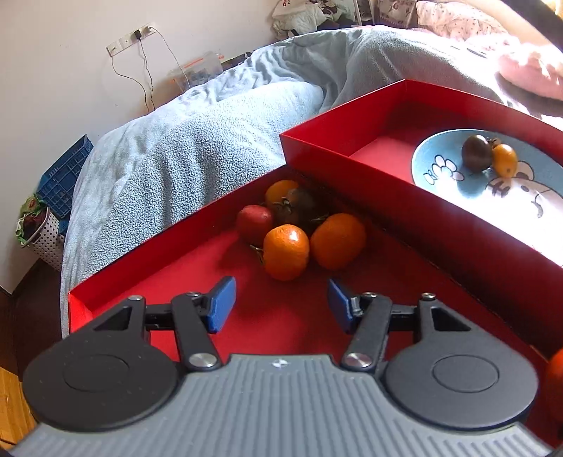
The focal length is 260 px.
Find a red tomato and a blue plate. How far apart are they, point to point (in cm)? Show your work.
Red tomato: pixel (254, 222), depth ~ 20.1 cm
Blue plate: pixel (454, 176), depth ~ 22.6 cm
Difference across the image ~ 20.4 cm
Depth difference = 22.6 - 20.1 = 2.5 cm
Straight-line distance = sqrt(difference across the image**2 + depth difference**2) = sqrt(20.4**2 + 2.5**2) = 20.6 cm
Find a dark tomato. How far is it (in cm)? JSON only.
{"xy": [298, 206], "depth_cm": 19.5}
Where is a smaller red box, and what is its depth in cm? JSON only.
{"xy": [352, 141], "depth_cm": 28.7}
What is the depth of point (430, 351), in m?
0.056
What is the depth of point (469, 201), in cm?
19.7
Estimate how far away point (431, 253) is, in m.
0.157
